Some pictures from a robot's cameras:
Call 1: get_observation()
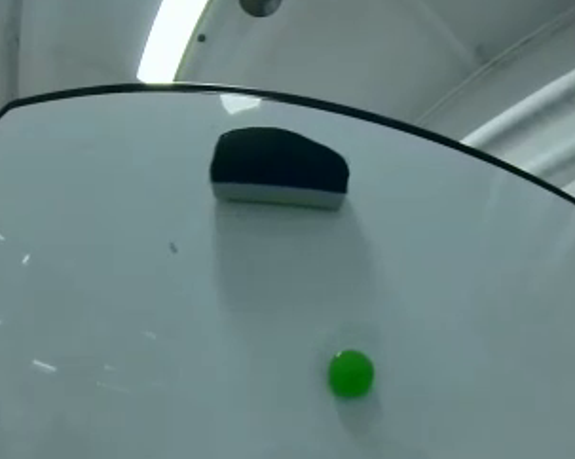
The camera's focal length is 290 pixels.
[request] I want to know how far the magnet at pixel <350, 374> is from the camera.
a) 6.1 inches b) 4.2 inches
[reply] a) 6.1 inches
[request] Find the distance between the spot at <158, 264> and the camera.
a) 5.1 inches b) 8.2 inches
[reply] b) 8.2 inches
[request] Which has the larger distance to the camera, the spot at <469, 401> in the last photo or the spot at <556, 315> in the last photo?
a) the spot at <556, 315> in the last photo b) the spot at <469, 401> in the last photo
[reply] a) the spot at <556, 315> in the last photo
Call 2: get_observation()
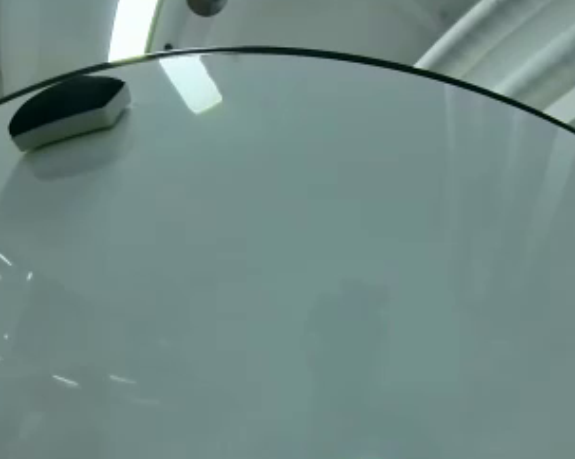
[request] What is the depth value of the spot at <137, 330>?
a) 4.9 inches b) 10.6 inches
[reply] a) 4.9 inches
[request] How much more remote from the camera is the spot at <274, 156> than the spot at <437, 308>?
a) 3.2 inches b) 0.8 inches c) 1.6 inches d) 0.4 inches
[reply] a) 3.2 inches
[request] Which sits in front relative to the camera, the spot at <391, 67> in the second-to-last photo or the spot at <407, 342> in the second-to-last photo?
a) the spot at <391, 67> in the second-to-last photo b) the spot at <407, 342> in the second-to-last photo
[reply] b) the spot at <407, 342> in the second-to-last photo
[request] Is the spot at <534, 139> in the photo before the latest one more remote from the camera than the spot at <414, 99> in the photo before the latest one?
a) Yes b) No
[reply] b) No
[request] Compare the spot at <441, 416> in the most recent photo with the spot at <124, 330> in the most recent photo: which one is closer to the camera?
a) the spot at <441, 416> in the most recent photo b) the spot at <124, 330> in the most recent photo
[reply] a) the spot at <441, 416> in the most recent photo
